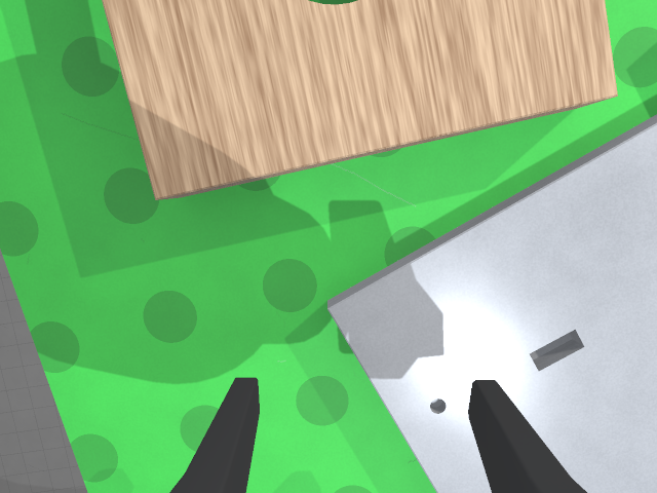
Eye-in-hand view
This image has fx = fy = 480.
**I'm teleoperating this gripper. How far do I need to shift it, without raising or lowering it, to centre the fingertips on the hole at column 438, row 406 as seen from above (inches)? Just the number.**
1.2

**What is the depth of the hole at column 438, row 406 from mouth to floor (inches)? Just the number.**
0.2

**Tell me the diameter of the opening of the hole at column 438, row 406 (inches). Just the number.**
0.2

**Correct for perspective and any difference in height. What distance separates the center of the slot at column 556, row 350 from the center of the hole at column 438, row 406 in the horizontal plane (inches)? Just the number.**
1.8

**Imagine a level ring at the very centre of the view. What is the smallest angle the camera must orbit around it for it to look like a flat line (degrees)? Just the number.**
82

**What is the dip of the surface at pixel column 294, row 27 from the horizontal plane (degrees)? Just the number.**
0

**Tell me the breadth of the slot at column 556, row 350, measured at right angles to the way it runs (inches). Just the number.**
0.3

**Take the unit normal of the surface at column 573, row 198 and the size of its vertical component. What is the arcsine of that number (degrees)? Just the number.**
90

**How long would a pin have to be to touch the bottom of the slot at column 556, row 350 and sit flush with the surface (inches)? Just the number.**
0.3

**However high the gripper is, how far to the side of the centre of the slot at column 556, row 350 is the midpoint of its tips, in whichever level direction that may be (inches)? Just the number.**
2.6

